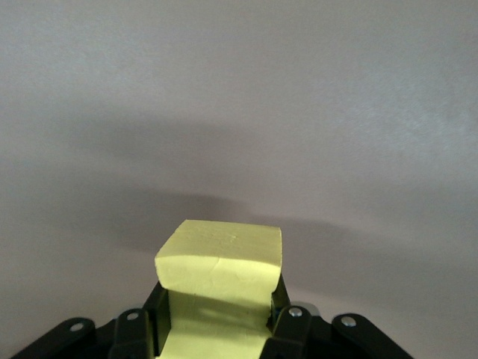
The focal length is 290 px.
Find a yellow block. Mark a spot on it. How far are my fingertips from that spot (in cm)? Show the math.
Where the fingertips would meet: at (221, 286), depth ~ 16.4 cm
Yellow block: at (218, 268), depth ~ 13.1 cm
Ahead = object depth - fingertip depth = 13.1 - 16.4 = -3.3 cm
Right of the fingertips ~ 0.1 cm
Down from the fingertips ~ -2.0 cm
Total distance = sqrt(ahead**2 + right**2 + down**2) = sqrt((-3.3)**2 + 0.1**2 + (-2.0)**2) = 3.9 cm
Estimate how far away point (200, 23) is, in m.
0.243
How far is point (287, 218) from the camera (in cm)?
26.7
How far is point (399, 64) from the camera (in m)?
0.232
